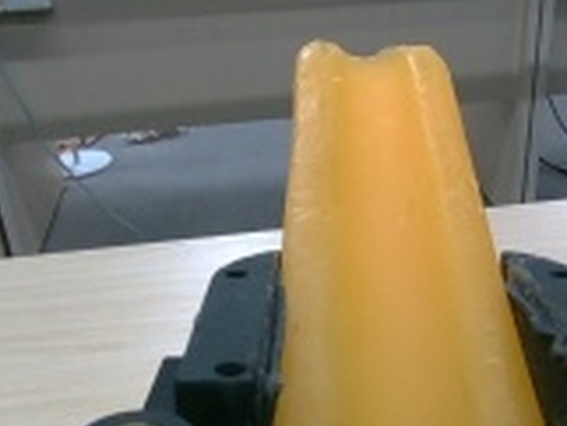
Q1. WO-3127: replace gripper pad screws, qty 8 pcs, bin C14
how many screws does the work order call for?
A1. 8 pcs

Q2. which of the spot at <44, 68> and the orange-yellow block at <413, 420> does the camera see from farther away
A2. spot at <44, 68>

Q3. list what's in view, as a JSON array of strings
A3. ["orange-yellow grooved object", "black gripper jaws", "light wood tabletop", "grey floor", "white round object on the floor", "cables"]

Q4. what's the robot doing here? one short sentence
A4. It seems to be gripping or lining up on an object at a light wood tabletop.

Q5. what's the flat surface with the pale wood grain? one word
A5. Table

